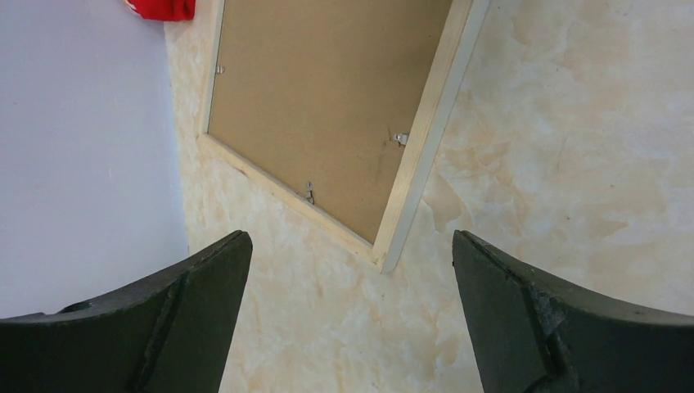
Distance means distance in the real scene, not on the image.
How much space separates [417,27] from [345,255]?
203 mm

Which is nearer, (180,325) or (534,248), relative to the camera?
(180,325)

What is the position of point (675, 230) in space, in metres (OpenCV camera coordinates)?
(0.164, 0.017, 0.178)

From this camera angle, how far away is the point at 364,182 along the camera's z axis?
0.306 m

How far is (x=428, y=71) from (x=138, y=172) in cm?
49.6

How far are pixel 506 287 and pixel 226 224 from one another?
0.439 m

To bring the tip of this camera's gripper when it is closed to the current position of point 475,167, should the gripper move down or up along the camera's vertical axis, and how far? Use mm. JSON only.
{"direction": "up", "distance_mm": 39}

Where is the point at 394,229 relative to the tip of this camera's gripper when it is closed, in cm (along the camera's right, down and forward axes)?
(3.3, 0.7, 13.3)

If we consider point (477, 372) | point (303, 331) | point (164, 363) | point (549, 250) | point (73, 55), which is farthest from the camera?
point (73, 55)

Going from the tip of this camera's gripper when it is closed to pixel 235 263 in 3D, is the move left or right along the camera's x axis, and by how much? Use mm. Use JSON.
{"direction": "left", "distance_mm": 43}

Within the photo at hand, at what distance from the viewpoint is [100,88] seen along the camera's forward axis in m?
0.523

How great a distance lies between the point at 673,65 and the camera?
0.174 m

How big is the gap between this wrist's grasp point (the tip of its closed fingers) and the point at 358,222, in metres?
0.161

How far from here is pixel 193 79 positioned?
512 mm

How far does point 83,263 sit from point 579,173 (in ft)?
1.980

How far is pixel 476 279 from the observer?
0.125 metres

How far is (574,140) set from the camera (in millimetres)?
204

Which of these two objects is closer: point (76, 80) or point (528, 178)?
point (528, 178)

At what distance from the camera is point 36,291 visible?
460 mm

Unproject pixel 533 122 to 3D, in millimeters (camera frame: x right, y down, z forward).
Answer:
(112, -46, 218)

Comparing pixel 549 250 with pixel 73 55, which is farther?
pixel 73 55

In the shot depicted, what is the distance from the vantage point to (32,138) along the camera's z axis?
465 mm

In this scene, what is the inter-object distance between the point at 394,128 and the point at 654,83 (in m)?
0.160

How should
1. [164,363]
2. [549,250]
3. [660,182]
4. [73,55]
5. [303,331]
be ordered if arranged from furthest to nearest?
[73,55] → [303,331] → [549,250] → [660,182] → [164,363]

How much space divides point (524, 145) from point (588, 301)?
0.164 meters

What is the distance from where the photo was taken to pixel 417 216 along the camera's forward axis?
0.280m

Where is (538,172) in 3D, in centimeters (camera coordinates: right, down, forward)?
(11.5, -1.5, 21.8)
